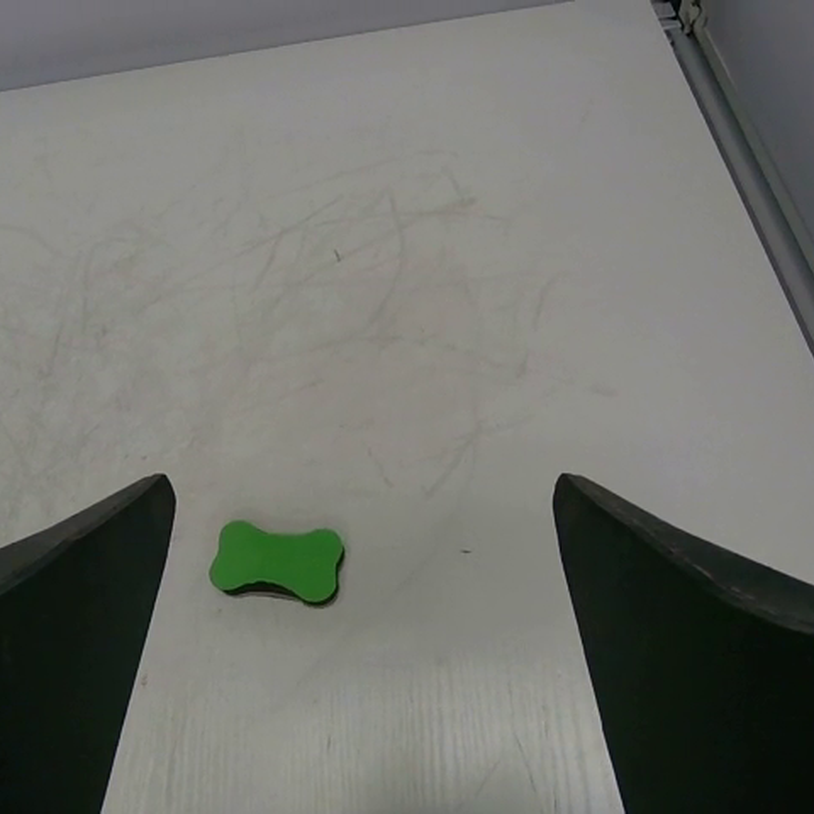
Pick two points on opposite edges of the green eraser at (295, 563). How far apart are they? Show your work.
Real size ≈ 6.9 cm
Endpoints: (218, 553), (339, 570)
Size in the image = √((339 - 218)² + (570 - 553)²) = 122 px
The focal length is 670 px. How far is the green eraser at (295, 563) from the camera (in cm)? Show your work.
Distance from the camera = focal length × real size / size in the image = 670 × 6.9 / 122 = 37.9 cm
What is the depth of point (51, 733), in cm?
9.5
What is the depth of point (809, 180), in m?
0.455
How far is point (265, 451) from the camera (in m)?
0.415
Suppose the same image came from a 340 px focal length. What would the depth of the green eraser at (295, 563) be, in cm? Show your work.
Distance from the camera = focal length × real size / size in the image = 340 × 6.9 / 122 = 19.2 cm
